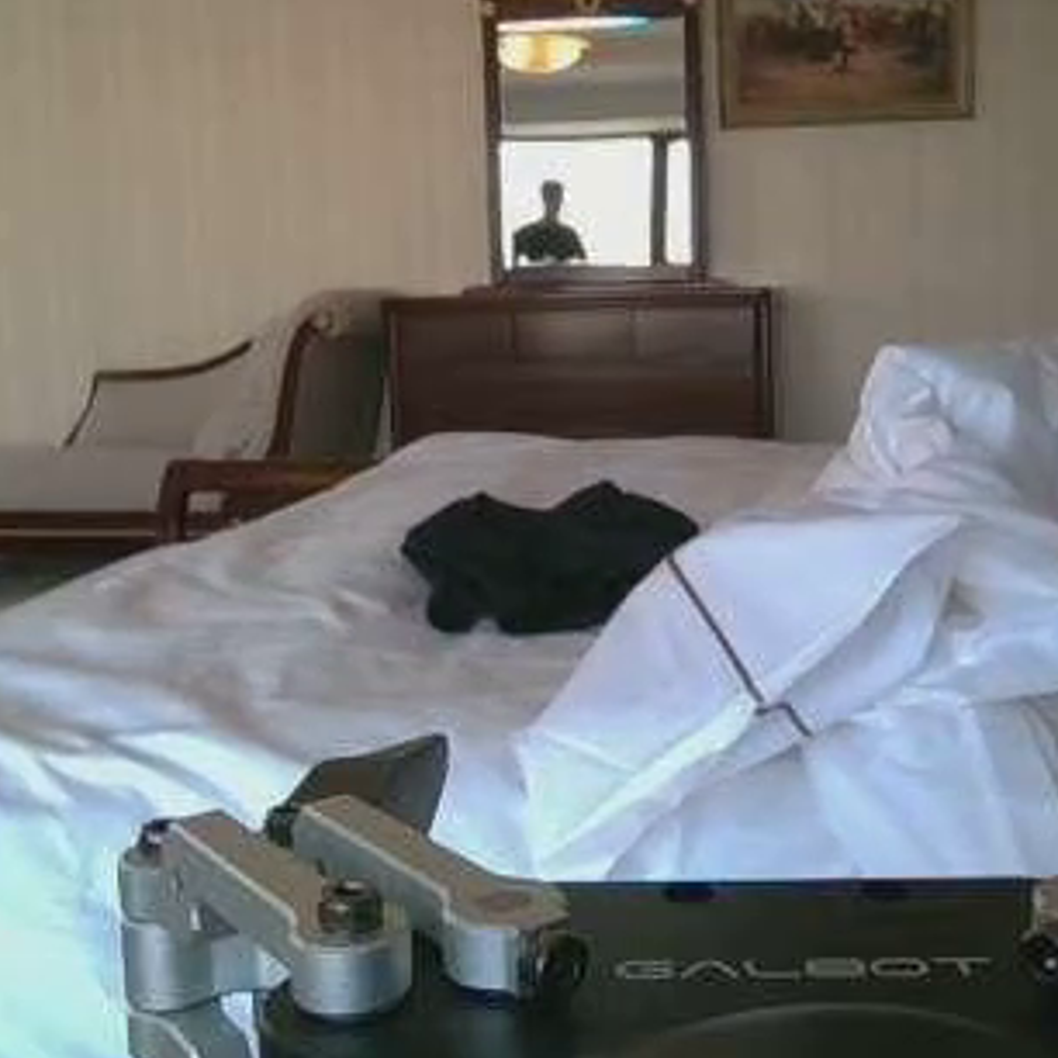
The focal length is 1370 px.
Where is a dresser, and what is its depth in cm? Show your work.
Pixel: (592, 361)
Opposite edges: (393, 366), (773, 359)
Size in pixels = √((773 − 393)² + (366 − 359)²) = 380 px
Actual size ≈ 110.1 cm
Distance = focal length × actual size ÷ size in pixels = 1370 × 110.1 ÷ 380 = 396.9 cm
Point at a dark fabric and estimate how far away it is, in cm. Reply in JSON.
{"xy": [548, 572], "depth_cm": 122.8}
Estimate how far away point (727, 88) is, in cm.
423.2
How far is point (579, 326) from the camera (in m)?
3.905
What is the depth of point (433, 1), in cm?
430.3
